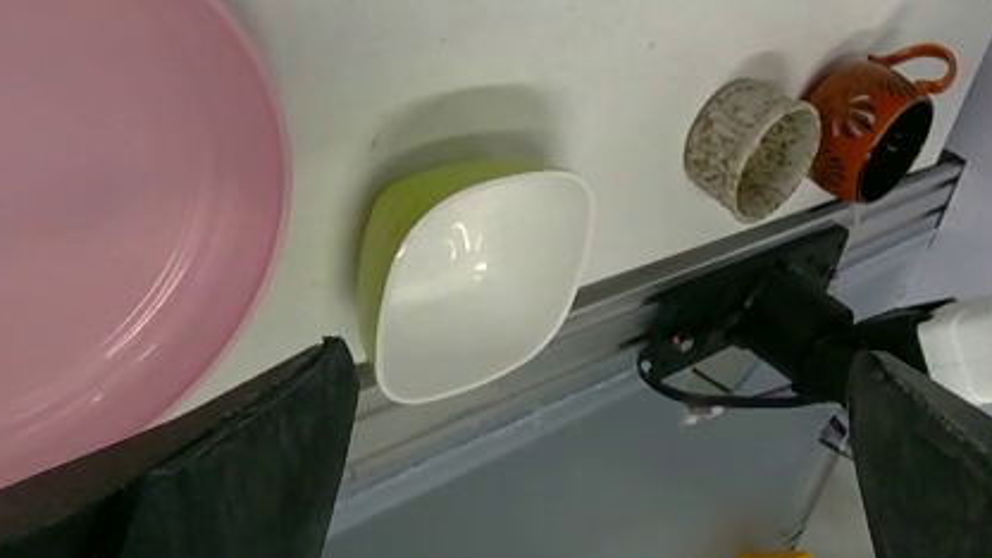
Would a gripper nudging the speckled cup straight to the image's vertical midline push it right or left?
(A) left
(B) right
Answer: (A) left
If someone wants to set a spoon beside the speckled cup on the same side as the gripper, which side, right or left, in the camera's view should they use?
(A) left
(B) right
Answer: (A) left
